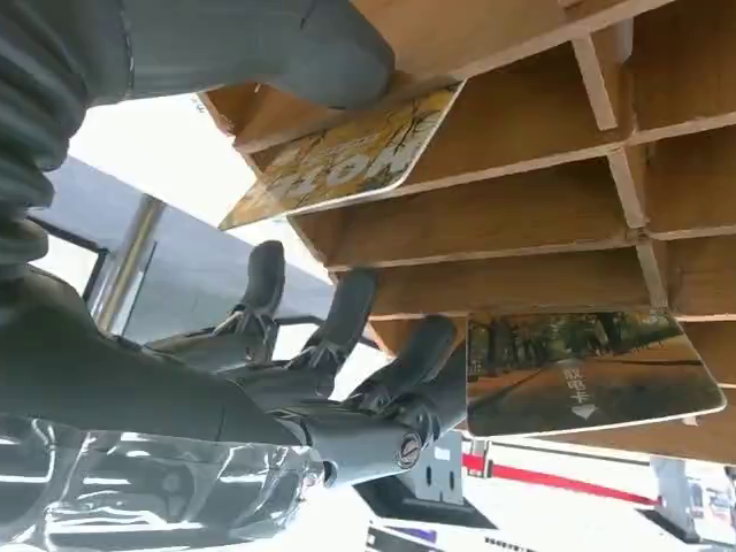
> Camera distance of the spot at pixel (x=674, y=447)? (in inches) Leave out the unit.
6.0
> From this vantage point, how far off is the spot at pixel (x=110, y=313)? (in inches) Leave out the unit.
53.2
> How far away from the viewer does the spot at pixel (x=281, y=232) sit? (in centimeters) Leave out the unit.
41.7
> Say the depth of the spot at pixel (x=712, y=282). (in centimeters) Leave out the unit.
11.7
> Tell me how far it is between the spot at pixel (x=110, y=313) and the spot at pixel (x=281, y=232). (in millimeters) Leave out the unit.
1128
